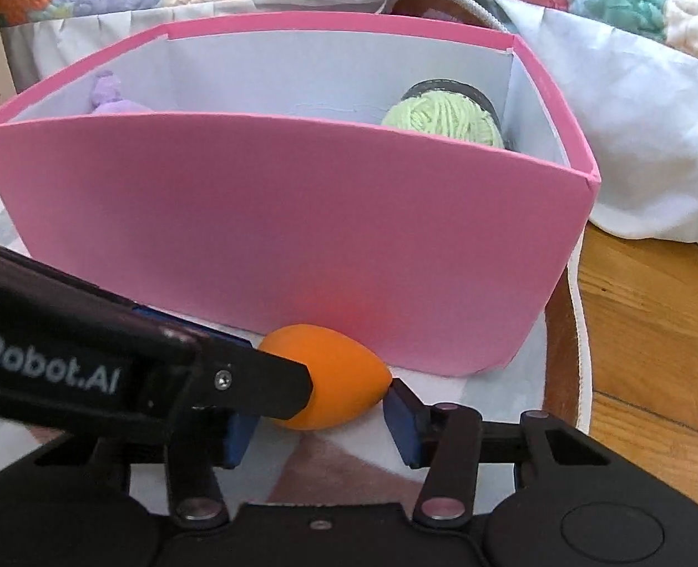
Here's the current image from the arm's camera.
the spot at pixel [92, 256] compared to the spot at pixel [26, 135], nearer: The spot at pixel [26, 135]
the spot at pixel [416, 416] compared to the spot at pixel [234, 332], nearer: The spot at pixel [416, 416]
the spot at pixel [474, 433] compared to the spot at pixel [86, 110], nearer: The spot at pixel [474, 433]
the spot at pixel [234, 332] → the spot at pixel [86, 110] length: 19.2 cm
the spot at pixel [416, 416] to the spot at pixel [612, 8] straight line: 27.4 cm
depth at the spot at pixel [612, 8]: 18.0 cm
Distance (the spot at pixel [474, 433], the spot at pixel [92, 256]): 19.3 cm
